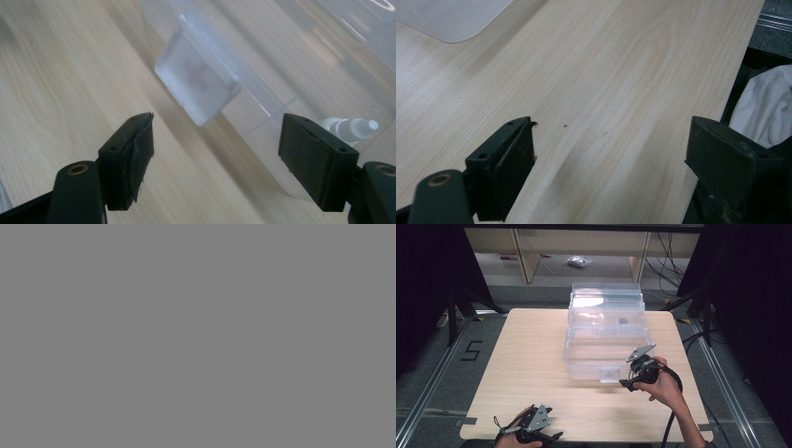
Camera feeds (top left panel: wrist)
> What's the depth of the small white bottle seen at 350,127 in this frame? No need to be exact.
0.15m.
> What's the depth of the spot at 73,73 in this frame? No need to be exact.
0.23m.
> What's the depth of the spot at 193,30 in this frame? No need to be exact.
0.14m.
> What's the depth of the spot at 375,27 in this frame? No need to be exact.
0.27m.
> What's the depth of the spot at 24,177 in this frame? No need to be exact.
0.20m.
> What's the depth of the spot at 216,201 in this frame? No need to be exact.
0.20m.
